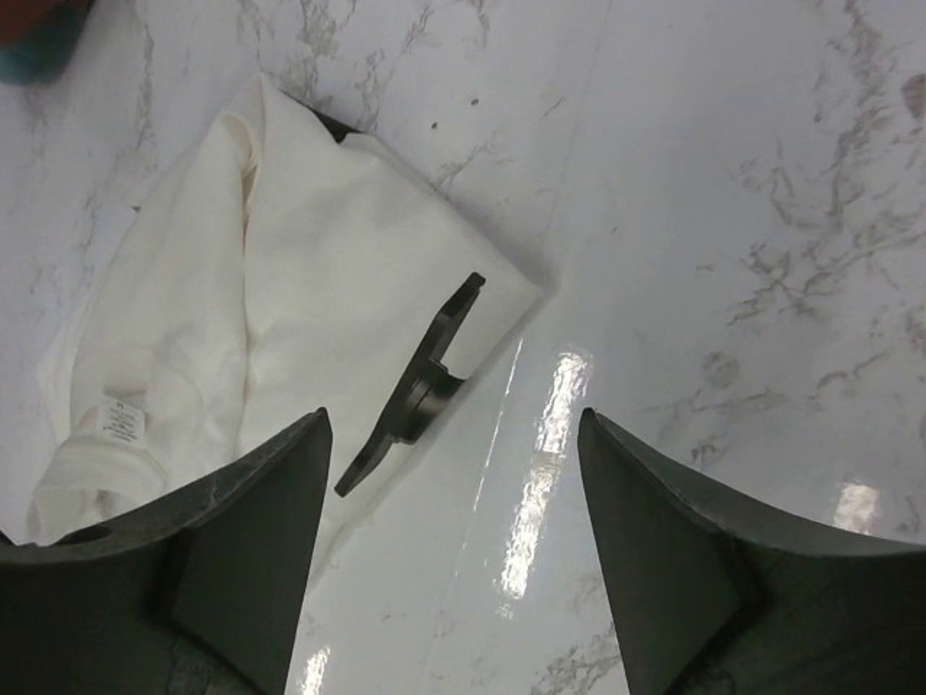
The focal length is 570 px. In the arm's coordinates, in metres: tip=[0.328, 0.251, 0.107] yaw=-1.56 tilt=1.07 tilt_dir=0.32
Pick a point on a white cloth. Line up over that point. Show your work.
White cloth: pixel (281, 275)
Where the gripper would land: (567, 423)
Offset right in the image ≈ -0.134 m
Offset up in the image ≈ 0.073 m
Image right, in the arm's axes = (cos(yaw), sin(yaw)) = (cos(-1.56), sin(-1.56)) = (0.011, -1.000)
Image up, in the arm's axes = (-sin(yaw), cos(yaw)) = (1.000, 0.011)
Move = offset right × image right + offset up × image up = -0.134 × (0.011, -1.000) + 0.073 × (1.000, 0.011) = (0.072, 0.135) m
New position = tip + move = (0.328, 0.251) + (0.072, 0.135) = (0.400, 0.386) m
Distance to move = √(0.072² + 0.135²) = 0.153 m
Already lined up (within 0.02 m)? 0.153 ≥ 0.02, so no
